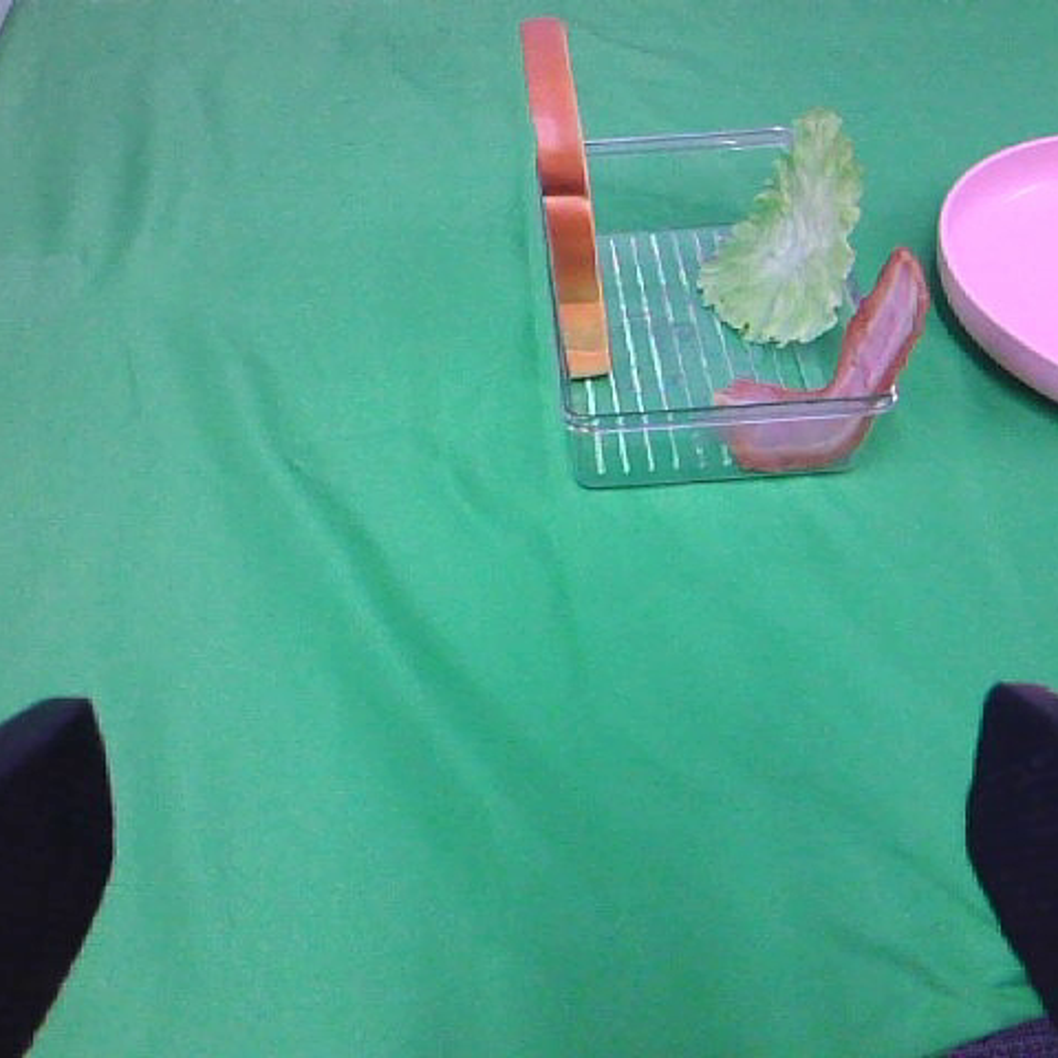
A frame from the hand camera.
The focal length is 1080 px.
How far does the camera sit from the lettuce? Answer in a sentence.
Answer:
I'd say 52.5 centimeters.
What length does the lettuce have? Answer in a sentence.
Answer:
It measures roughly 9.0 centimeters.
